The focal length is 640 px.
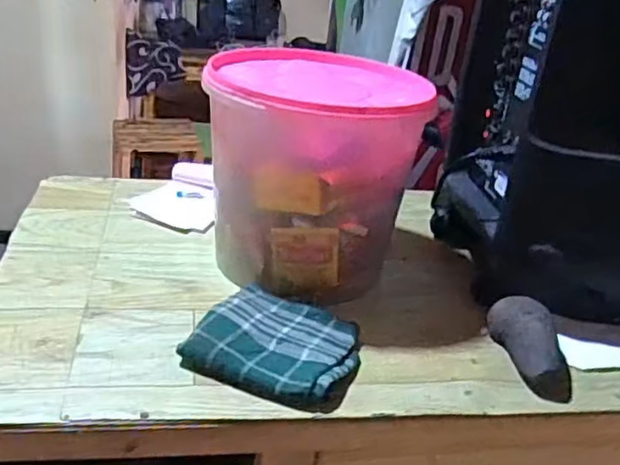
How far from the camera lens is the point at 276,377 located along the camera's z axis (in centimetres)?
58.0

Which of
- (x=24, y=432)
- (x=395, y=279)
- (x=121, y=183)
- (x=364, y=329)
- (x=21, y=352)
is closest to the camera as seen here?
(x=24, y=432)

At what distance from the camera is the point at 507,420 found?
61.3cm

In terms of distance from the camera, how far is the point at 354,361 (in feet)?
2.064

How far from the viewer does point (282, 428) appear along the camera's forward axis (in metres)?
0.575

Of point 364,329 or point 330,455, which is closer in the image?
point 330,455

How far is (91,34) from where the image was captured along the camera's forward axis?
257.3 centimetres

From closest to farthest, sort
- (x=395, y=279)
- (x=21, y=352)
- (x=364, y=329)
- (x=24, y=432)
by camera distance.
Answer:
(x=24, y=432), (x=21, y=352), (x=364, y=329), (x=395, y=279)

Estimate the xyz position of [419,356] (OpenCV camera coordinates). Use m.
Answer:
(0.112, 0.128, 0.662)

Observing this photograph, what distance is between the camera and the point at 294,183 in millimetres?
685

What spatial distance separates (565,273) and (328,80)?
1.143 ft

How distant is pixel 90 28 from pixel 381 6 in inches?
65.61

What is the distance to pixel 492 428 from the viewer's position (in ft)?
2.002

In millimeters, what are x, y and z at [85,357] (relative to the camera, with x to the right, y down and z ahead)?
(-213, 118, 603)

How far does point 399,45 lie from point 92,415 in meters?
0.869

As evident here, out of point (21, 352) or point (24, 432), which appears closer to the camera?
point (24, 432)

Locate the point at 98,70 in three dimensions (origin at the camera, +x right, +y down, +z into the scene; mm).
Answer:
(-876, -670, 2646)

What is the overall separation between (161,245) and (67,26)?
206.5 cm

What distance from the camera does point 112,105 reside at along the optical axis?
272.8cm

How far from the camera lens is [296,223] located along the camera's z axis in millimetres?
699

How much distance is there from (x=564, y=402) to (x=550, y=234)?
0.185 metres

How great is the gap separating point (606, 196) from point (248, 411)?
438 mm

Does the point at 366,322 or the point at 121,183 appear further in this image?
the point at 121,183
